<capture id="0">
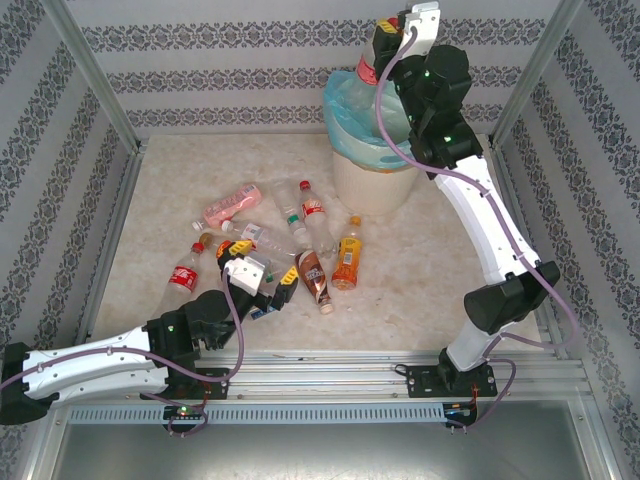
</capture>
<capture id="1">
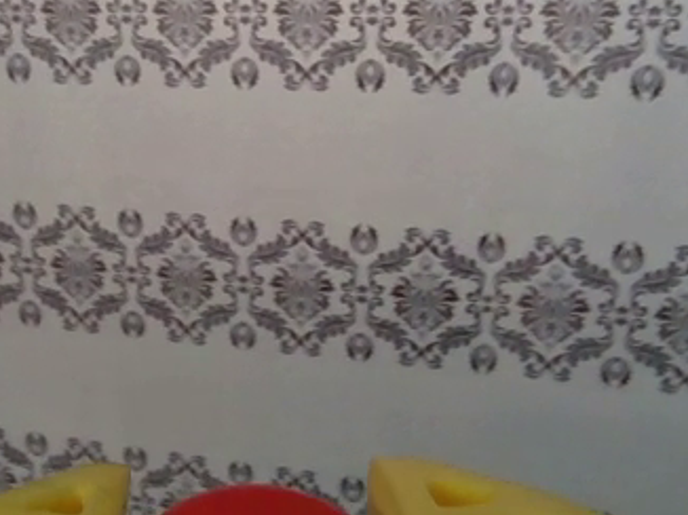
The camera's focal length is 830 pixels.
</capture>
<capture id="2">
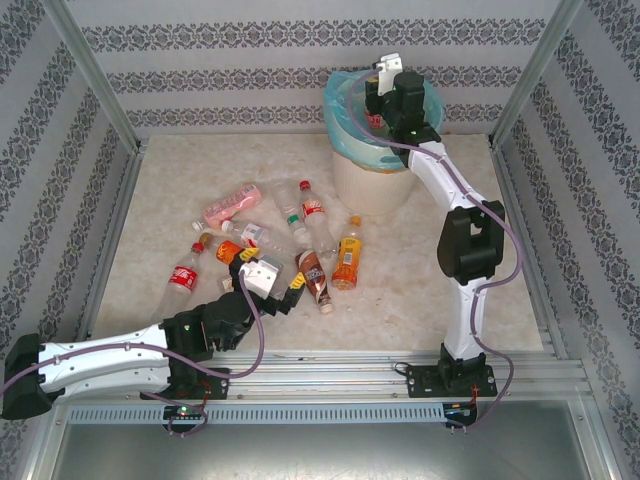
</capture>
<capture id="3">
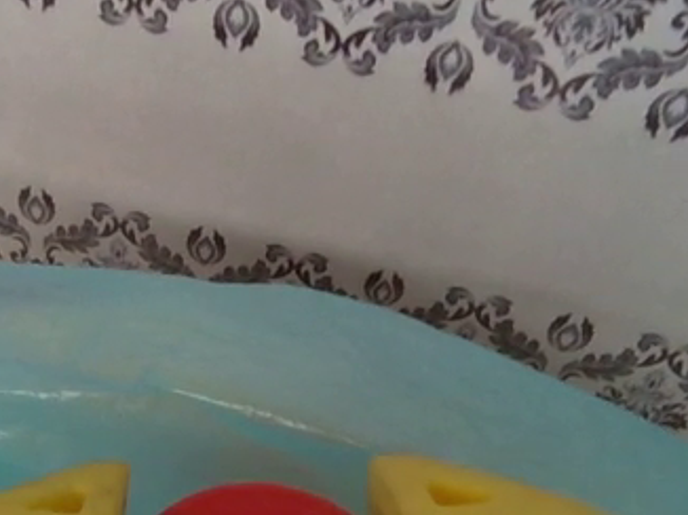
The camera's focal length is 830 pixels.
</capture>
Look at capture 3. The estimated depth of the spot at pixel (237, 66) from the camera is 233 mm.
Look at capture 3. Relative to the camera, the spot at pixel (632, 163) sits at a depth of 239 mm.
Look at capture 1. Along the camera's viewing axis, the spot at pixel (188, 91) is 397 mm out.
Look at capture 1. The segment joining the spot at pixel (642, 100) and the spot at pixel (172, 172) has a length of 218 mm.
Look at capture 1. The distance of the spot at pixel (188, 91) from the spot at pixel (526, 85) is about 157 mm.
